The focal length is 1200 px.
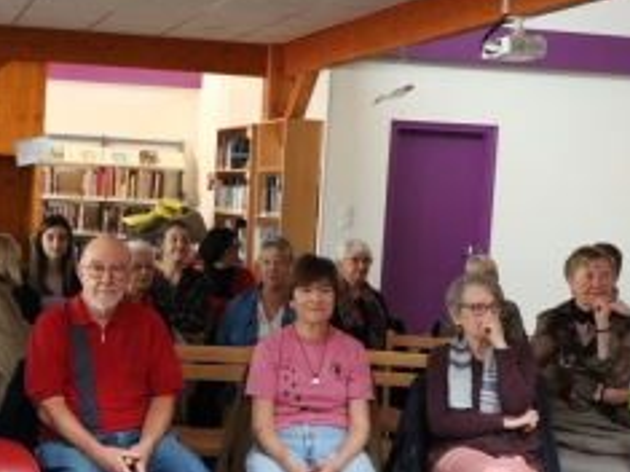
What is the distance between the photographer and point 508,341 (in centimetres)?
437

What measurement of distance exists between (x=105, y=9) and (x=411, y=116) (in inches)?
103

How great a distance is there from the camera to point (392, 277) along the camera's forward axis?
30.9 feet

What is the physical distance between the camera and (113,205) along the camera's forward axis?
11513mm

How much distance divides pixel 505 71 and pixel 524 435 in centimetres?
581

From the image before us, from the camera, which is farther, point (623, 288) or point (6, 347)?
point (623, 288)

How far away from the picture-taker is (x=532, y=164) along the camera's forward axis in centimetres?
972

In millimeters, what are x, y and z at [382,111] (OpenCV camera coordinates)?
(490, -930, 9233)

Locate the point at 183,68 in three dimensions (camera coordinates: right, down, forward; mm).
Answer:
(-1006, -1274, 9189)

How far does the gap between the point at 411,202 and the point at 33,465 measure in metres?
6.21

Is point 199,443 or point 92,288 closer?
point 92,288

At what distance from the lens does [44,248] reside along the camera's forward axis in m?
5.93

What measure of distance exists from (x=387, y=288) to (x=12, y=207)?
393cm

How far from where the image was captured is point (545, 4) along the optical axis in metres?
6.00

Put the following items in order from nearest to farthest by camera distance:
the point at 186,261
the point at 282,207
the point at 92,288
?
the point at 92,288
the point at 186,261
the point at 282,207

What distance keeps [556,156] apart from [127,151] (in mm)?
4133

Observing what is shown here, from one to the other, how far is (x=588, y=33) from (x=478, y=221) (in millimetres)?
1656

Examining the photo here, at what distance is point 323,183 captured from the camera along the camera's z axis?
8982mm

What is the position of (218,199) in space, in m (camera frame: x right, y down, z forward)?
(-0.84, -0.31, 10.46)

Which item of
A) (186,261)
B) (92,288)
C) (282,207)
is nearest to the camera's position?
(92,288)

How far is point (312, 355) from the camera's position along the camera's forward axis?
14.0 feet

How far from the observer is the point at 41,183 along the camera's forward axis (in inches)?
441

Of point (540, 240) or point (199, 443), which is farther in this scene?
point (540, 240)
